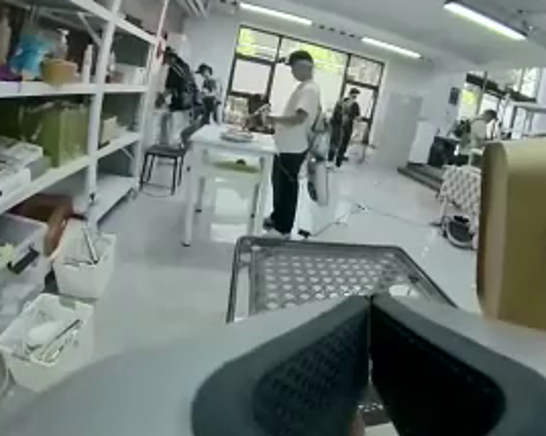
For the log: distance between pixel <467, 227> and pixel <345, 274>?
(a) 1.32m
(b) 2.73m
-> b
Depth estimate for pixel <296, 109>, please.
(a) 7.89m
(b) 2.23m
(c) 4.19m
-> b
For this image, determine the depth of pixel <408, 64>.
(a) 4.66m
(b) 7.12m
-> a
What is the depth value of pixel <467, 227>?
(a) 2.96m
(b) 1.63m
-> a
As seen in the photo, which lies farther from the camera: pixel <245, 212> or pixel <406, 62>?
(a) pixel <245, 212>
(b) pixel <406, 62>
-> b
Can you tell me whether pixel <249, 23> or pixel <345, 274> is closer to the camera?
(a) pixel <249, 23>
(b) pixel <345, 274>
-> b
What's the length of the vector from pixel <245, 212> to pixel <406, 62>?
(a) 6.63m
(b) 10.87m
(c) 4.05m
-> c
